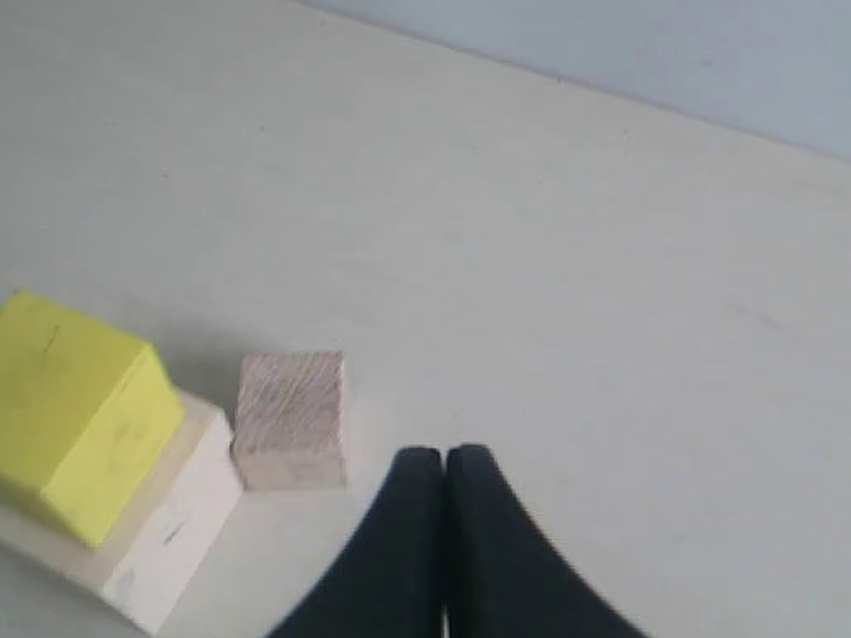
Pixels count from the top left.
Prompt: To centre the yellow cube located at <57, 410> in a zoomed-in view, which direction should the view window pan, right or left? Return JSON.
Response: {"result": "left"}

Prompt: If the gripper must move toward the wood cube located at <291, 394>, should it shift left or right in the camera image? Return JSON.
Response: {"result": "left"}

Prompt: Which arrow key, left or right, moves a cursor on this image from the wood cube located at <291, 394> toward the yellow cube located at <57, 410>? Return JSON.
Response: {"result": "left"}

